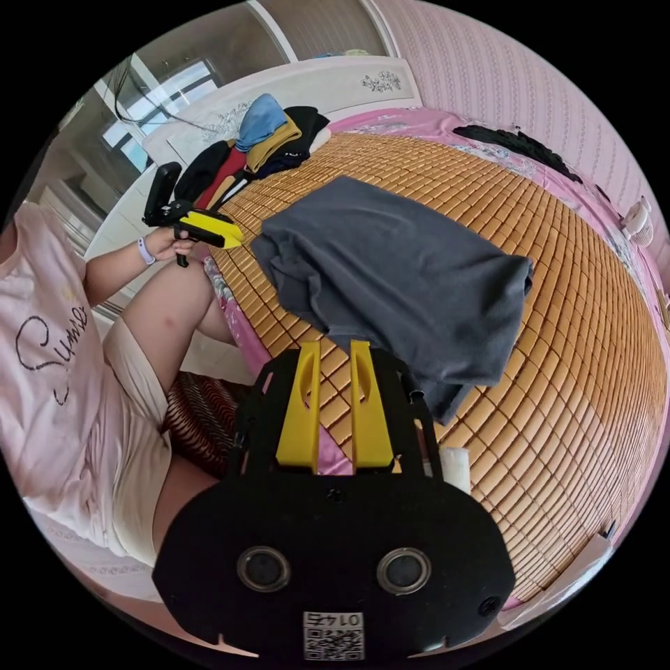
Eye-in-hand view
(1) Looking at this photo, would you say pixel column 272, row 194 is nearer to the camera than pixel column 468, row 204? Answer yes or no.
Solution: no
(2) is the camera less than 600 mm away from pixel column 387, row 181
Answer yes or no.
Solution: yes
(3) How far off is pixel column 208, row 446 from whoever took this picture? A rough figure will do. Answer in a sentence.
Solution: Pixel column 208, row 446 appears at a camera distance of 290 mm.
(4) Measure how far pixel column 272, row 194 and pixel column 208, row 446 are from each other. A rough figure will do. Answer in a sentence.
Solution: Going straight from pixel column 272, row 194 to pixel column 208, row 446 covers 694 mm.
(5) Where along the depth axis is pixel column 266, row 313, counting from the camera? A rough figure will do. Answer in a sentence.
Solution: Seen from the camera, pixel column 266, row 313 lies at a depth of 314 mm.
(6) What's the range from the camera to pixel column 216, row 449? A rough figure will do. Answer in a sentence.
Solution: In camera coordinates, pixel column 216, row 449 has a depth of 295 mm.
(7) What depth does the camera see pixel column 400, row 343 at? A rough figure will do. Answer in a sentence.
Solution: The distance from the camera to pixel column 400, row 343 is 236 mm.
